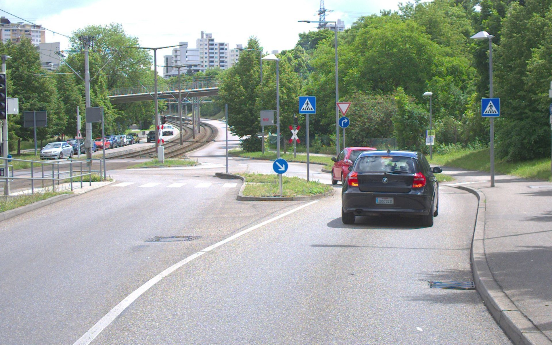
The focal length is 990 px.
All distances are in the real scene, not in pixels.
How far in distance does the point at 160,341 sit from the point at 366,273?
462cm

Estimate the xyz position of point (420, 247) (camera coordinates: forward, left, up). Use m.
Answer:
(14.84, -2.20, -1.18)

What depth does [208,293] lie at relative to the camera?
10.2 m

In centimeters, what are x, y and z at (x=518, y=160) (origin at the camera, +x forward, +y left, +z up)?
(4578, -1137, 38)

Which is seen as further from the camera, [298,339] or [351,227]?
[351,227]

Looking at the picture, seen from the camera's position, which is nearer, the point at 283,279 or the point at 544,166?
the point at 283,279

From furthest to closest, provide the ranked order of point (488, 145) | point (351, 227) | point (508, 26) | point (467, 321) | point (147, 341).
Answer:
point (488, 145) > point (508, 26) > point (351, 227) > point (467, 321) > point (147, 341)

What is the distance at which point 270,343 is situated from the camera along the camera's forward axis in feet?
25.6

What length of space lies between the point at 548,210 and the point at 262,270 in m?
10.5

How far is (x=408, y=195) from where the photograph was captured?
17.5 m

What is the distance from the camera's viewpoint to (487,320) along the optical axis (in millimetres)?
8906

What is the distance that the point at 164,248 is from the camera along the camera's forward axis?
1456 centimetres

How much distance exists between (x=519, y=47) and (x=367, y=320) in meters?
38.0

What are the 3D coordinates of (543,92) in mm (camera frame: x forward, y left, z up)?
(44496, -12151, 3445)

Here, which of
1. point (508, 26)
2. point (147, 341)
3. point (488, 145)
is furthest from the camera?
point (488, 145)

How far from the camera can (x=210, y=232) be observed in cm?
1697

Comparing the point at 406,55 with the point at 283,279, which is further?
the point at 406,55

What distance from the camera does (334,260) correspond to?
1320 cm

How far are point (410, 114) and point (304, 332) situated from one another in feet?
179

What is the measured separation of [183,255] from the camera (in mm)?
13722

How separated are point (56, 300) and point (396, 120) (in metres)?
61.6

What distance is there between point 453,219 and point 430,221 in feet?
9.47

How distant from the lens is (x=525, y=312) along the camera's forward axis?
340 inches
